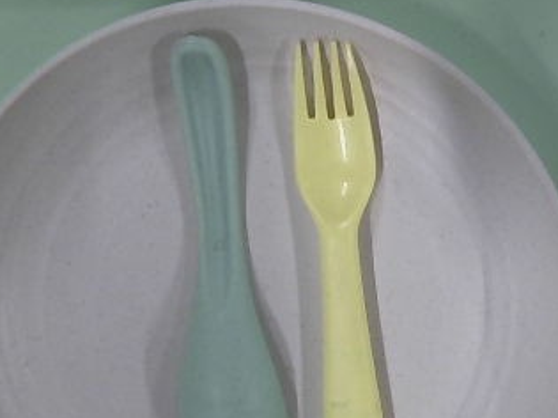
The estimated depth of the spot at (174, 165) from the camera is 27cm.
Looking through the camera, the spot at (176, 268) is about 27cm away.
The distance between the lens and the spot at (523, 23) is 25cm.
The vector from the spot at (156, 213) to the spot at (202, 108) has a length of 4cm.
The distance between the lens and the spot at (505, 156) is 24cm.
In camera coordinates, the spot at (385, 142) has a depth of 26cm.
